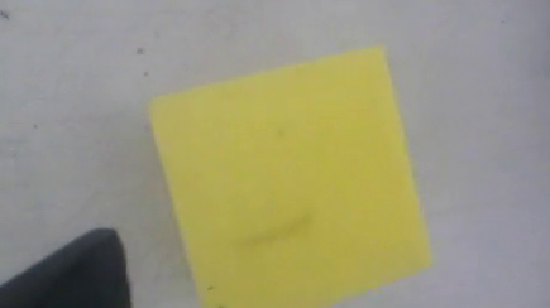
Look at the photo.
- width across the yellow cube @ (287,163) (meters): 0.059
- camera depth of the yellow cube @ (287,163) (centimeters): 14.8
